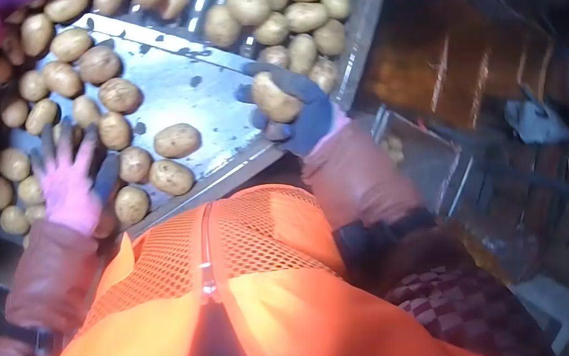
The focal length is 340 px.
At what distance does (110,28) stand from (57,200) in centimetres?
27.2

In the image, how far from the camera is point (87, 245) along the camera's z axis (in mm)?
380

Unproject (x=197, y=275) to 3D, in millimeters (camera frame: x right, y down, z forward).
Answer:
(-65, 77, 249)

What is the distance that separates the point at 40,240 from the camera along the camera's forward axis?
0.344 metres

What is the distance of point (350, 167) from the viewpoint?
1.256 feet

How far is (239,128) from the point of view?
1.760ft

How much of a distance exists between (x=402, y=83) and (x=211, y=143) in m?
0.733

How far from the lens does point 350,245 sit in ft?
1.196

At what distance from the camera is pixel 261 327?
7.47 inches

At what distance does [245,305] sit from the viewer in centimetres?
21.1

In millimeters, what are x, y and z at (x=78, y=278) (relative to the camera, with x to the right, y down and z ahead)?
(-248, 135, 352)

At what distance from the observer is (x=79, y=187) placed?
40.9 centimetres

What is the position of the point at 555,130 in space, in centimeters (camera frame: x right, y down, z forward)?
(141.0, -17.4, 132.1)

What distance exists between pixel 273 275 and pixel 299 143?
0.699 feet

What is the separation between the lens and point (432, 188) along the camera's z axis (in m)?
0.814

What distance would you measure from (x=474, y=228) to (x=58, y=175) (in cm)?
175.6

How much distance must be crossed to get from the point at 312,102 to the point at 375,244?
0.581 feet
